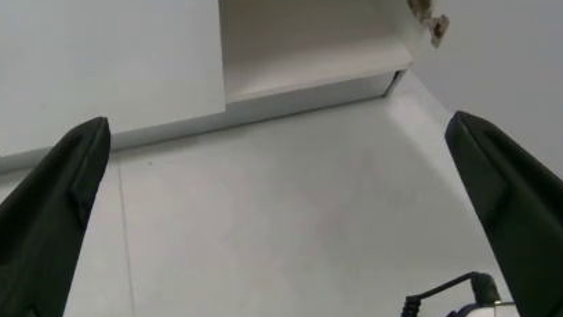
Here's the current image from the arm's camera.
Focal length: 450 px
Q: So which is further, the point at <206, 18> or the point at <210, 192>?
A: point at <210, 192>
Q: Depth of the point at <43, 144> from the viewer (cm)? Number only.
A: 71.4
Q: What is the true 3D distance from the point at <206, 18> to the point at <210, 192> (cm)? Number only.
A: 32.6
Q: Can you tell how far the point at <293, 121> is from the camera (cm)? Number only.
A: 92.7
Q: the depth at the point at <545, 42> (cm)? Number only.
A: 61.5
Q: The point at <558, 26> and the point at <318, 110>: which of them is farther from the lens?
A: point at <318, 110>
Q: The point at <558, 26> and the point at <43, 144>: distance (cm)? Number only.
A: 76.7
